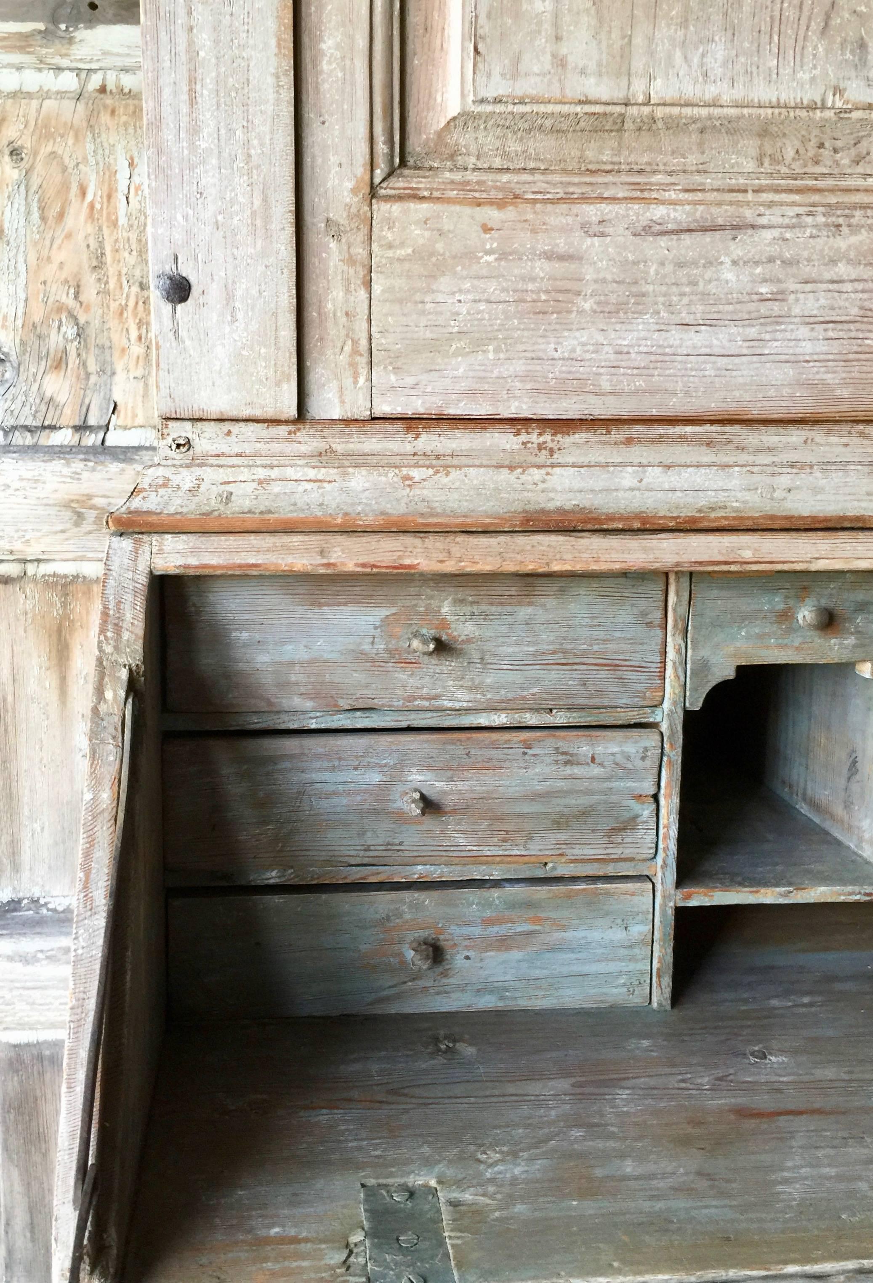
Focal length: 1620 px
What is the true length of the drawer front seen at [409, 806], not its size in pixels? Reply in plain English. About 29.2 cm.
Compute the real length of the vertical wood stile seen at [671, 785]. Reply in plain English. About 26.3 cm, I think.
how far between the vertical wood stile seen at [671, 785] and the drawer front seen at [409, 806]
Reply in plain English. Straight line: 16.1 cm.
